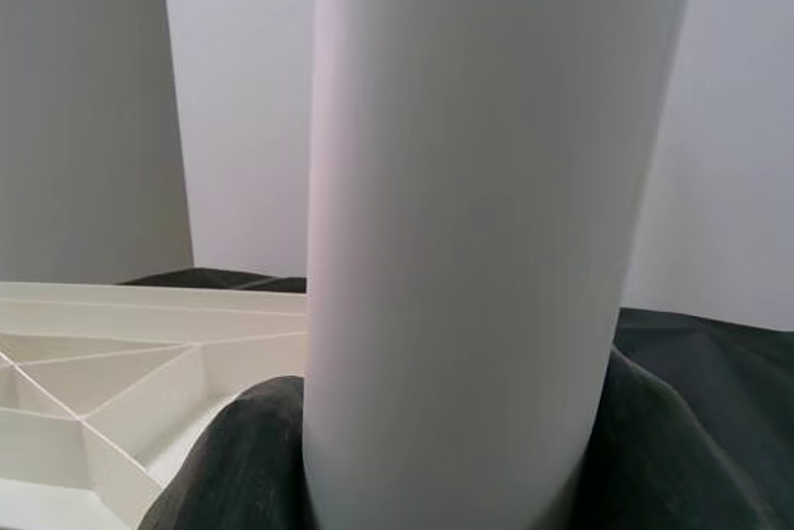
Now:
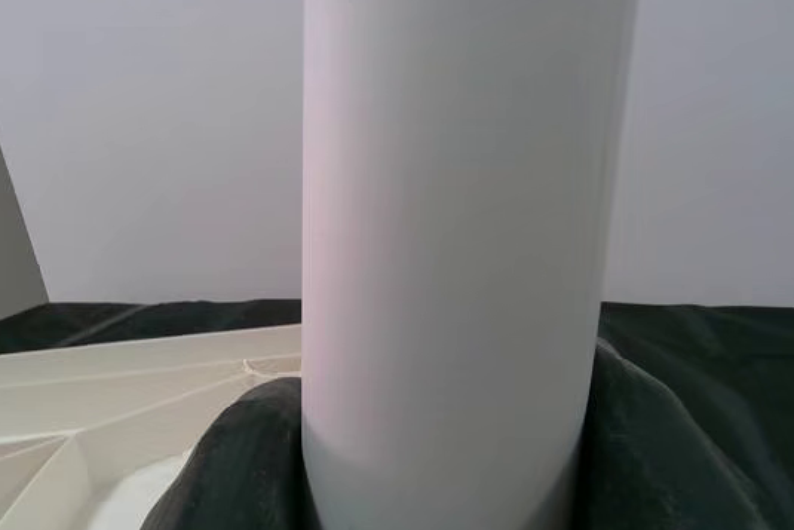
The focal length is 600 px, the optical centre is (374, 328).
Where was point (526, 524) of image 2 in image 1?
on the gripper
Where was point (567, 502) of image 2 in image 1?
on the gripper
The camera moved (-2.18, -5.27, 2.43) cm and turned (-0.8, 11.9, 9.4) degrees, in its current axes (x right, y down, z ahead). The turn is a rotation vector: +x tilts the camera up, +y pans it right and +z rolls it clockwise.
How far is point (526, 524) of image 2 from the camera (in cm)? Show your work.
Same point in image 1: it moves with the camera, so can't triangulate
Estimated depth ≈ 6.8 cm
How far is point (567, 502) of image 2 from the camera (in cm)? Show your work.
Same point in image 1: it moves with the camera, so can't triangulate
Estimated depth ≈ 7.2 cm
